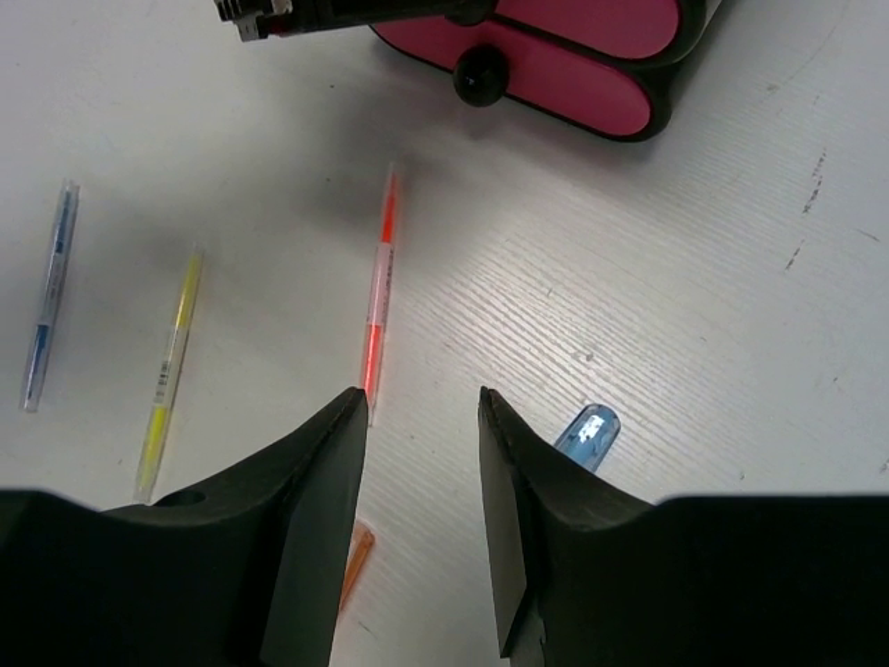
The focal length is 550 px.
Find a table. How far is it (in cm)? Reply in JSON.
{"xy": [420, 403], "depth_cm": 29.3}
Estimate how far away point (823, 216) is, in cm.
27.8
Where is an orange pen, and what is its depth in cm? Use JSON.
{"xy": [378, 298], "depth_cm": 30.4}
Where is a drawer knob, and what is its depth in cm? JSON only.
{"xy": [479, 71], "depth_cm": 28.5}
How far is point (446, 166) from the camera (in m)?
0.322
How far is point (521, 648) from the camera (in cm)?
7.7
